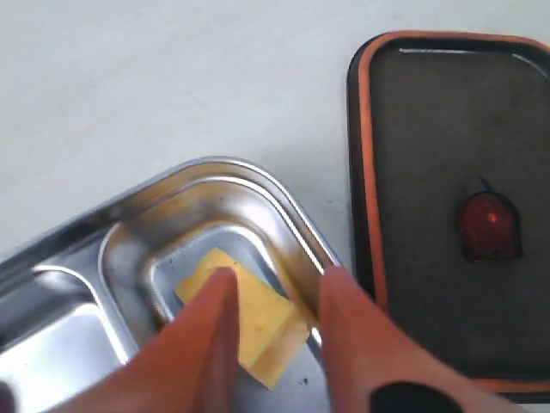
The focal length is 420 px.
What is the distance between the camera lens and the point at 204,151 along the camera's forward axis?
0.251 meters

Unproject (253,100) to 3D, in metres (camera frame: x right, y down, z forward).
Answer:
(-0.013, -0.054, 0.263)

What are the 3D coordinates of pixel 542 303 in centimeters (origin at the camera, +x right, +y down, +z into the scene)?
(14.5, 6.3, 23.1)

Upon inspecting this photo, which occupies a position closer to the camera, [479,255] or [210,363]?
[210,363]

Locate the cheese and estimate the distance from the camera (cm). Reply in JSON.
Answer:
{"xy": [266, 323], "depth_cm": 17.9}

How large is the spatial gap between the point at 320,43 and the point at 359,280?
0.154m

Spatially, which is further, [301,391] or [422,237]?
[422,237]

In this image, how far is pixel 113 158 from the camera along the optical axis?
0.245 m

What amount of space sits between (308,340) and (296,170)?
0.093m

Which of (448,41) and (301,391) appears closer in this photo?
(301,391)

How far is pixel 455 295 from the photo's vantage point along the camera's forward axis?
23.0cm

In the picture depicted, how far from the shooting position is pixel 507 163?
25.8 centimetres

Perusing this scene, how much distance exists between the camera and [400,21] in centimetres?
28.9

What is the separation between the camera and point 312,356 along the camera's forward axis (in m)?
0.218

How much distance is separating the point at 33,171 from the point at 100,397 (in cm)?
21.3

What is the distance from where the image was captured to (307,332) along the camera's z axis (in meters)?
0.212

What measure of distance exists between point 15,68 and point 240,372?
21.9 centimetres

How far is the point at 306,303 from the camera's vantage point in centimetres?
21.6
